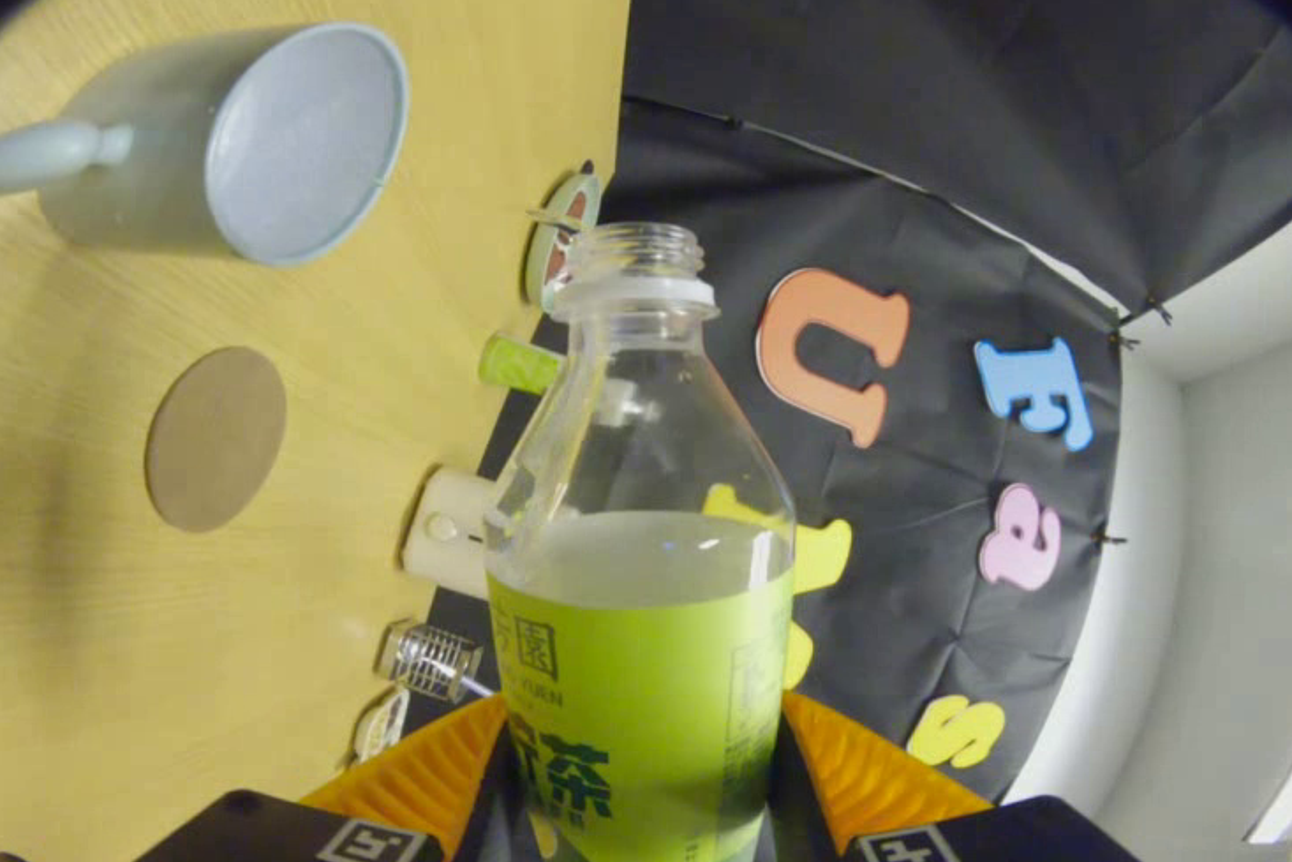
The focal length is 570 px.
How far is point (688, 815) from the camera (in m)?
0.093
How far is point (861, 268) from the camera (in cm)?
97.4
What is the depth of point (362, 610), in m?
0.586
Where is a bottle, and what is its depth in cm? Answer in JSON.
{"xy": [642, 584], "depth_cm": 8.8}
